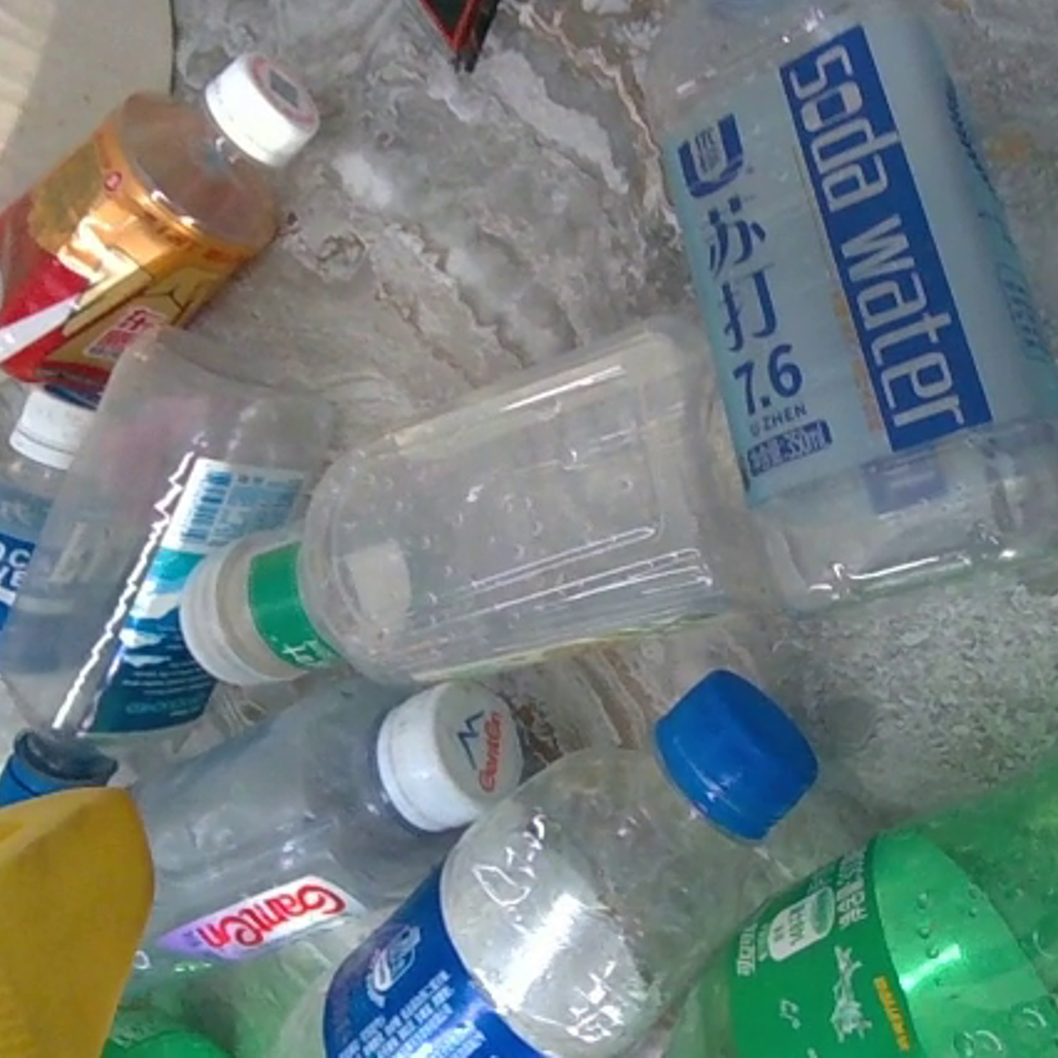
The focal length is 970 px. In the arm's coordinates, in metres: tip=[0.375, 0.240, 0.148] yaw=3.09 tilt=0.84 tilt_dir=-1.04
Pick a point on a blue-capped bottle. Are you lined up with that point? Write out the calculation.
Blue-capped bottle: pixel (562, 907)
Going straight down, the gripper lands at: (948, 746)
Offset right in the image ≈ -0.062 m
Offset up in the image ≈ -0.027 m
Image right, in the arm's axes = (cos(yaw), sin(yaw)) = (cos(3.09), sin(3.09)) = (-0.999, 0.052)
Image up, in the arm's axes = (-sin(yaw), cos(yaw)) = (-0.052, -0.999)
Move = offset right × image right + offset up × image up = -0.062 × (-0.999, 0.052) + (-0.027) × (-0.052, -0.999) = (0.063, 0.024) m
Goal = tip + move = (0.375, 0.240) + (0.063, 0.024) = (0.438, 0.264) m
Distance to move = √(0.063² + 0.024²) = 0.067 m
Lined up (within 0.02 m)? 0.067 ≥ 0.02, so no
